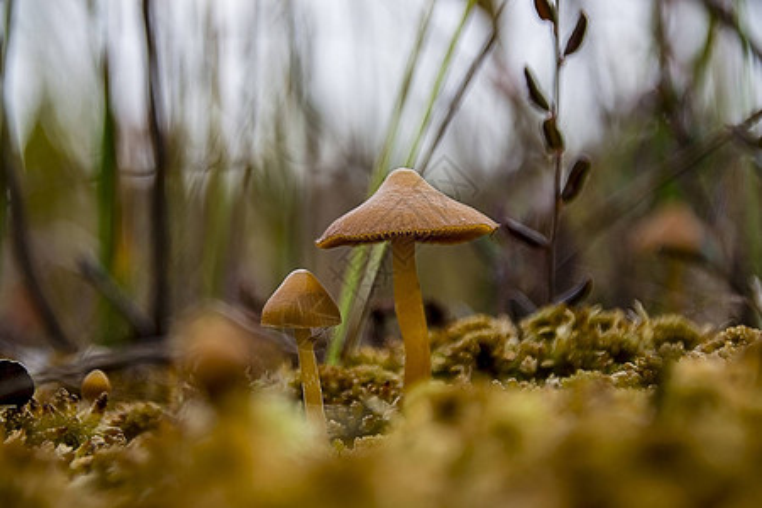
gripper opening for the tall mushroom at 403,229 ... 1.4 inches
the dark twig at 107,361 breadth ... 0.2 inches
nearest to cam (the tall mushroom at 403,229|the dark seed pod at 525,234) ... The tall mushroom
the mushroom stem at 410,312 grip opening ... 0.2 inches
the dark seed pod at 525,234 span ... 0.5 inches
